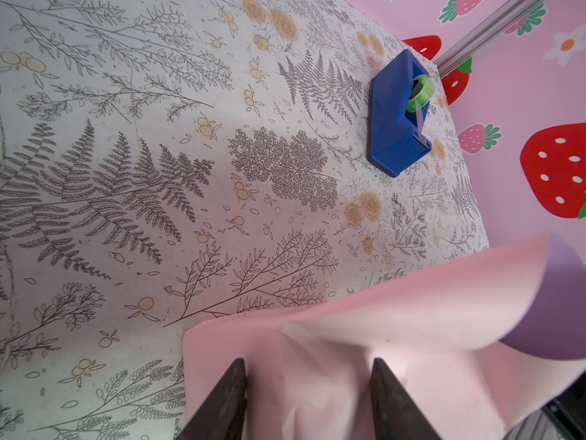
Input: Tell me how the hand must move, in its own frame, to be at the blue tape dispenser at column 401, row 86.
[A] 0.132m to the right / 0.102m up / 0.324m forward [B] 0.132m to the right / 0.102m down / 0.324m forward [C] 0.132m to the left / 0.102m down / 0.324m forward [D] 0.132m to the left / 0.102m up / 0.324m forward
Output: [A] 0.132m to the right / 0.102m up / 0.324m forward
